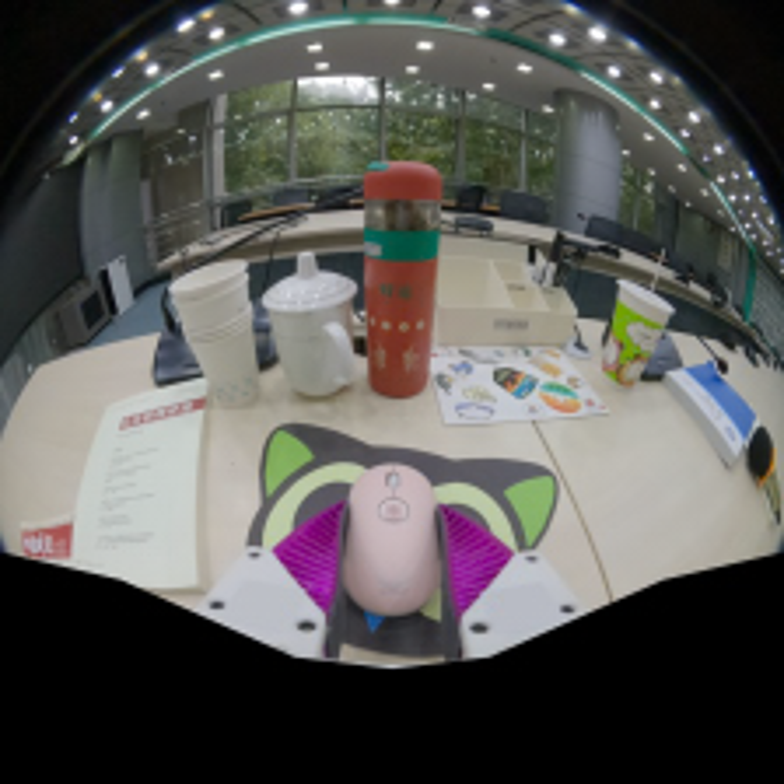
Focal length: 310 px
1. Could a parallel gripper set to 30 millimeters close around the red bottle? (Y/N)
N.
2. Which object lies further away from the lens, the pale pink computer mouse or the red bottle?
The red bottle.
